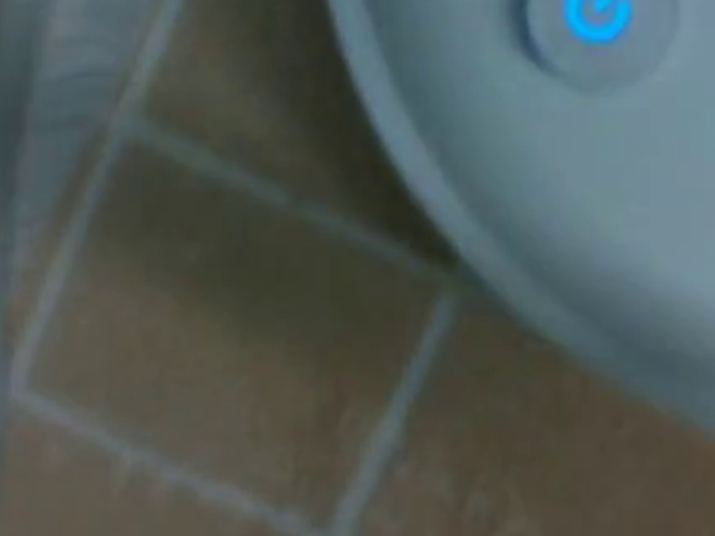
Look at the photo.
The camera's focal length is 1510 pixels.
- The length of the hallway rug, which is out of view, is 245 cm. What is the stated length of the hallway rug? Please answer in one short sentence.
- The stated length of the hallway rug is 245 cm.
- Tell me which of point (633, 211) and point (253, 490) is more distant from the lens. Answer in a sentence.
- The more distant is point (253, 490).
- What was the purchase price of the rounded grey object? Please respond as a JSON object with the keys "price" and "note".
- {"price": null, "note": "The price cannot be determined from the photo."}
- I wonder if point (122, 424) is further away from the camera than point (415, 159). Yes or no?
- Yes.
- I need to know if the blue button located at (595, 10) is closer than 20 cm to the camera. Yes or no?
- Yes.
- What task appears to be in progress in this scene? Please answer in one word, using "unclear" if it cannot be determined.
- Unclear
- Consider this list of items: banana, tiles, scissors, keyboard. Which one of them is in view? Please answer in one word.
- Tiles
